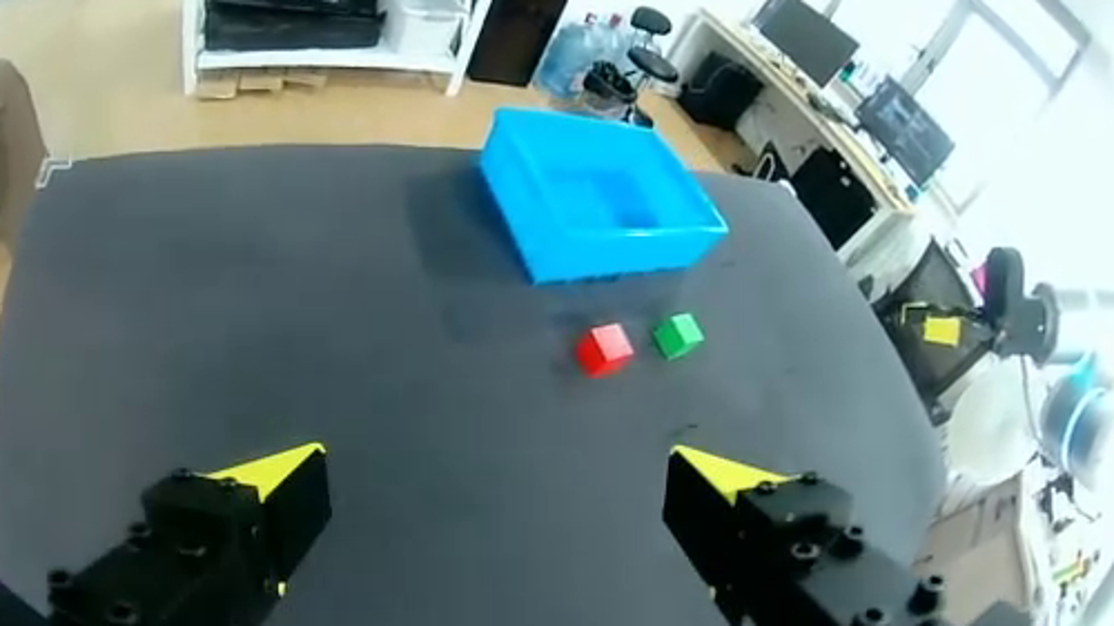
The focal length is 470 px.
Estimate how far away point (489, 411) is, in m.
0.32
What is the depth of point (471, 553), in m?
0.25
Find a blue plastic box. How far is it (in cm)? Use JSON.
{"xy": [595, 194], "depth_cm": 51.7}
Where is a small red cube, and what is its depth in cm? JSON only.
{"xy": [604, 348], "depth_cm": 35.6}
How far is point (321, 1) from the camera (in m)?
1.46
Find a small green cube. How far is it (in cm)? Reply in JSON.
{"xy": [680, 337], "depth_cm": 39.5}
